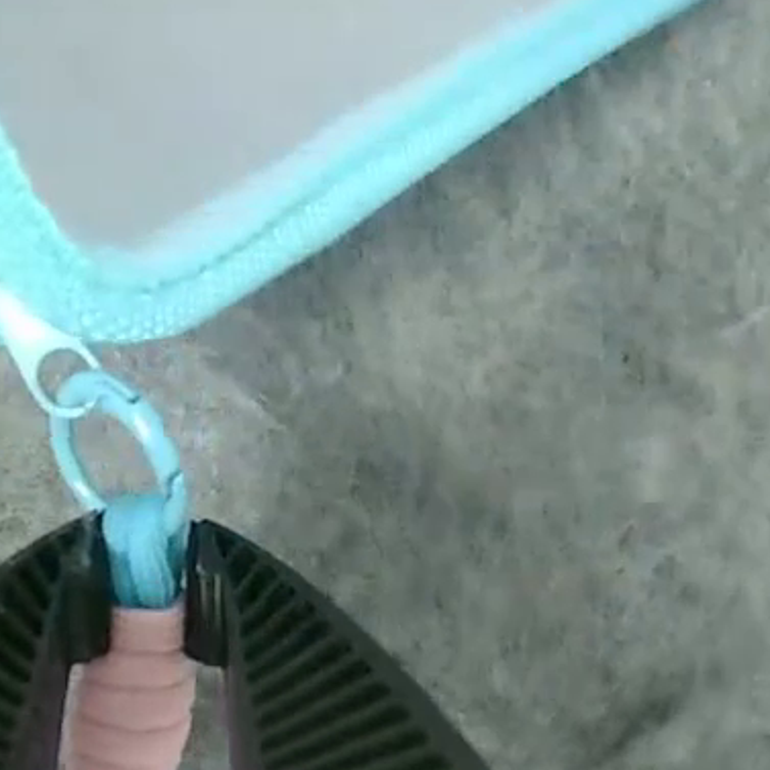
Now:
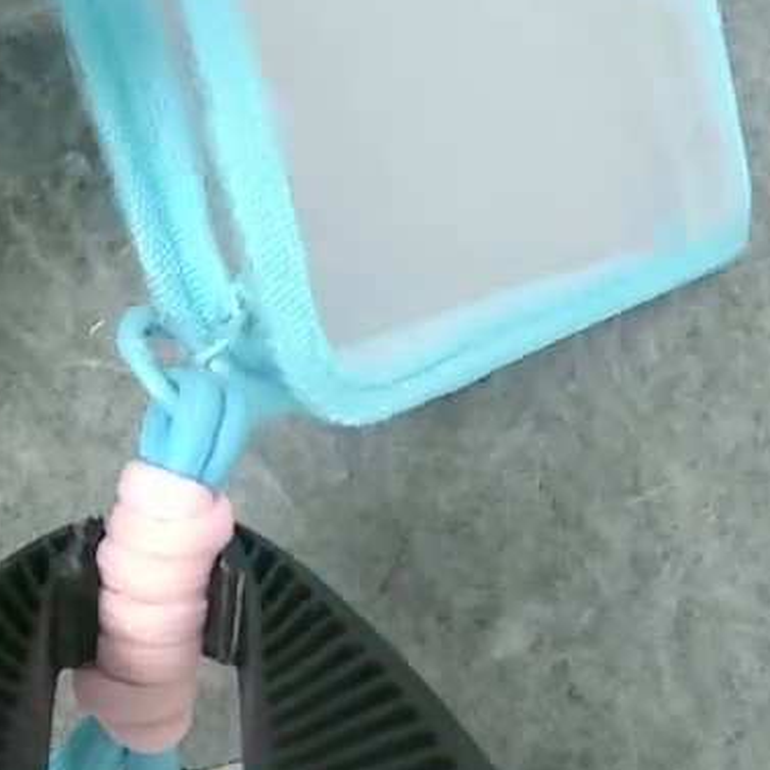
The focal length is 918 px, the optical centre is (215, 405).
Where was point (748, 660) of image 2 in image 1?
out of view
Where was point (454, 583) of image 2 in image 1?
[509, 483]
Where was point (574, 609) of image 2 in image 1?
[673, 487]
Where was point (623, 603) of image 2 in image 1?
[738, 467]
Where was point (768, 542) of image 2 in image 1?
out of view
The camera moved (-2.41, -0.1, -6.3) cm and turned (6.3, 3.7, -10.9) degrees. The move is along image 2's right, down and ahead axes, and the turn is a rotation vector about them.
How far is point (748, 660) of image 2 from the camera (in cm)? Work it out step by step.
Same point in image 1: out of view, so can't triangulate
Depth ~ 28.2 cm
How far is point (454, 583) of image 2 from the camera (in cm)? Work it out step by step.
Same point in image 1: (509, 483)
Lens distortion: small
With the camera's turn undone = (509, 483) rotated by (-6.3, -3.7, 10.9) degrees = (420, 632)
Shift in y = 632 - 583 = 49 px
Pixels from centre = 632 - 405 = 227 px
Depth = (focal length * move down - pixels from centre * move ahead) / shift = (918 * (-0.1) - 227 * (-6.3)) / 49 = (-91.8 - (-1430.1)) / 49 = 1338.3 / 49 = 27.3 cm
